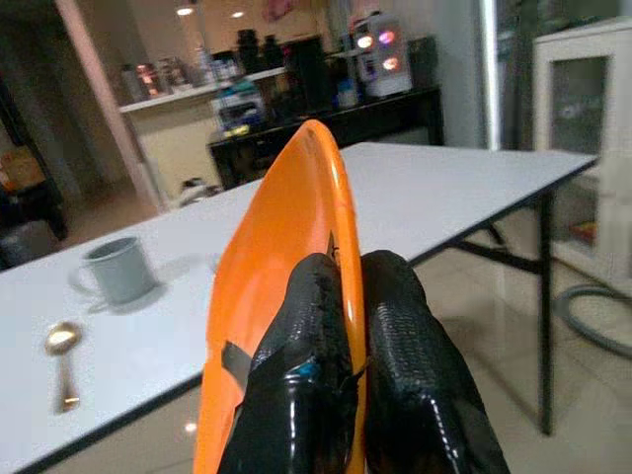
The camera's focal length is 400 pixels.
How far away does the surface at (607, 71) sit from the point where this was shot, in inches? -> About 41.9 inches from the camera.
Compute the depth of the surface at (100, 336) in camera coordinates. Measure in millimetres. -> 514 millimetres.
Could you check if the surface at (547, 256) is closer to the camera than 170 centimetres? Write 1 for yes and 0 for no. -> 1
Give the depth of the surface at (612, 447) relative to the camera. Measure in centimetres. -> Roughly 85.1 centimetres from the viewpoint.
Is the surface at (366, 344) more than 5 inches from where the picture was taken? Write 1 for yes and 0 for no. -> 0
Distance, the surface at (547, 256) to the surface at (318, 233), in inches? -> Roughly 30.5 inches in a straight line.
